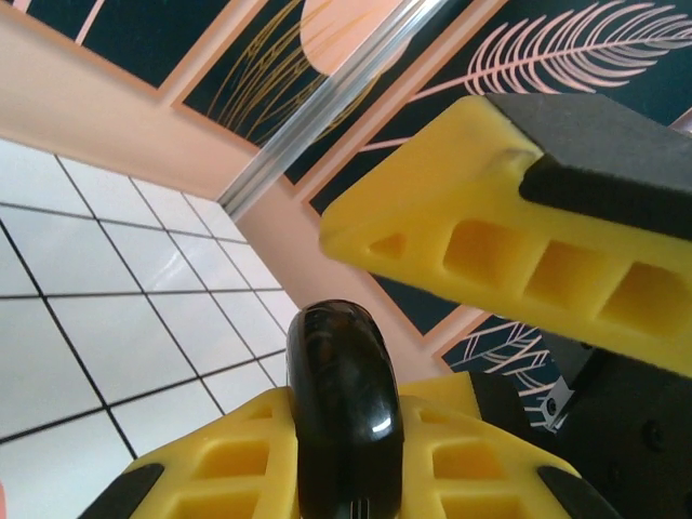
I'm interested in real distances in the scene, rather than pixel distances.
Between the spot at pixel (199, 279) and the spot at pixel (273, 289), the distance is 163mm.
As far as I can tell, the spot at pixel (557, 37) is 644mm from the camera.
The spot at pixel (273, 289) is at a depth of 657mm.
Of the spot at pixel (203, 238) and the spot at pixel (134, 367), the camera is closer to the spot at pixel (134, 367).
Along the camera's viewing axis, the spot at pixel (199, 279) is 509mm out.
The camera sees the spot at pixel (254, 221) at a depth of 801mm.
